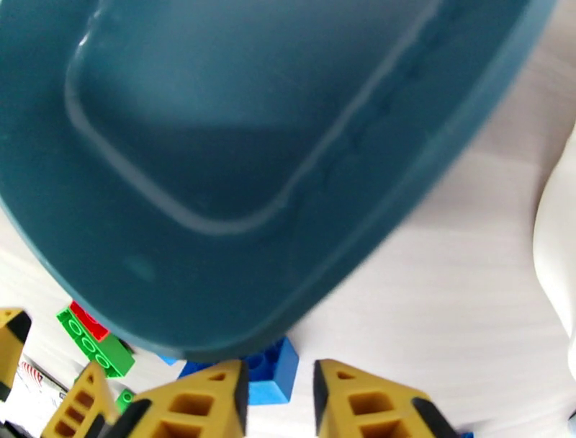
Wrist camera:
**Question:** is the spot at (141, 313) behind the blue lego at (271, 371) depth-wise
Return a boolean.
**Answer:** false

**Question:** Give me the range from the camera to the spot at (316, 318). Measure in cm. Leave out the unit.
**Answer:** 14.0

**Question:** Guess how far the spot at (285, 55) is from the lens. Measure in cm. Leave out the unit.
**Answer:** 9.8

**Question:** Compare the depth of the spot at (423, 368) and the spot at (515, 135). Which is farther?
**Answer:** spot at (423, 368)

